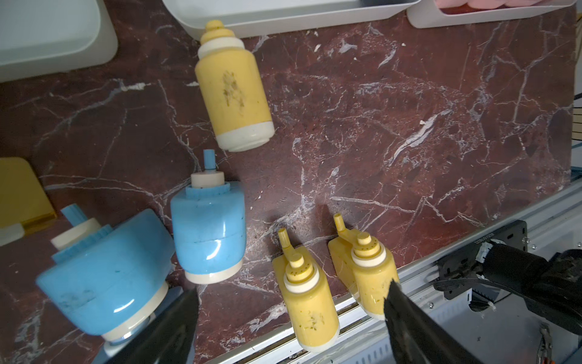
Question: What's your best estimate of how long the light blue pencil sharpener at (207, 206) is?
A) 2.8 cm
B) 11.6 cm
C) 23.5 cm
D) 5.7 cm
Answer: B

